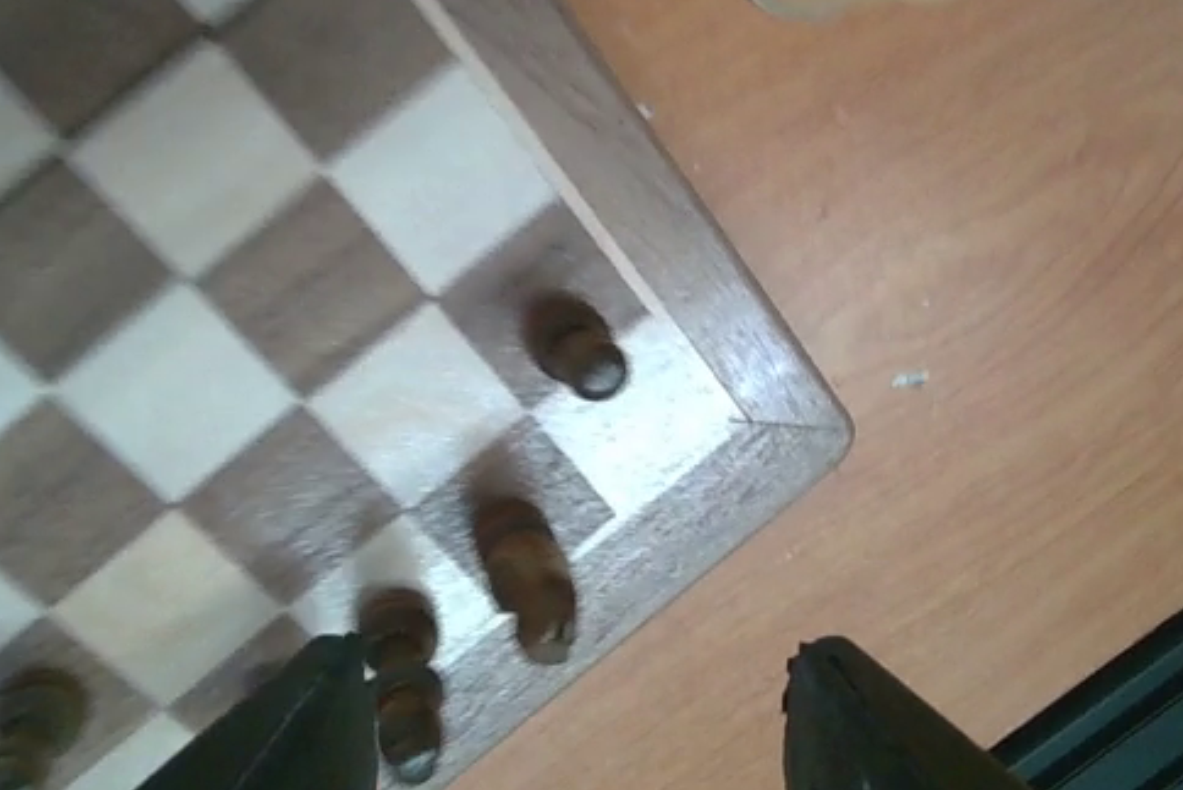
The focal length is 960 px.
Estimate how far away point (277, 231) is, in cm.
16.8
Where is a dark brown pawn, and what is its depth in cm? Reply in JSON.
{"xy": [519, 553], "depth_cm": 17.3}
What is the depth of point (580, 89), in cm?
17.4
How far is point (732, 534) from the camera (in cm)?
20.6
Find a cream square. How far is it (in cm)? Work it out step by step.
Position in the image: (199, 162)
Endpoints: (131, 219), (266, 102)
Size in pixels = √((266 − 131)² + (219 − 102)²) = 179 px
True size ≈ 3.0 cm
Depth = focal length × true size / size in pixels = 960 × 3.0 / 179 = 16.1 cm
